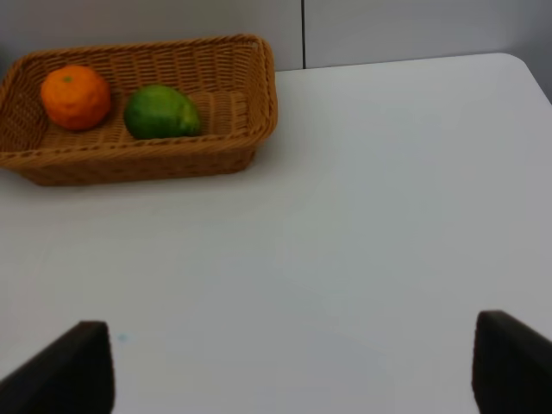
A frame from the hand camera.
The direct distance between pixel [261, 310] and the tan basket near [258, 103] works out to 25.1 centimeters.
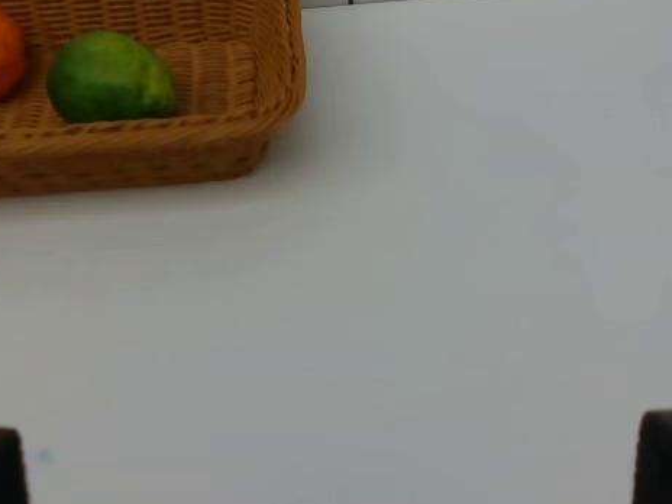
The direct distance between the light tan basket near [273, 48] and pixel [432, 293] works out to 21.2 centimeters.
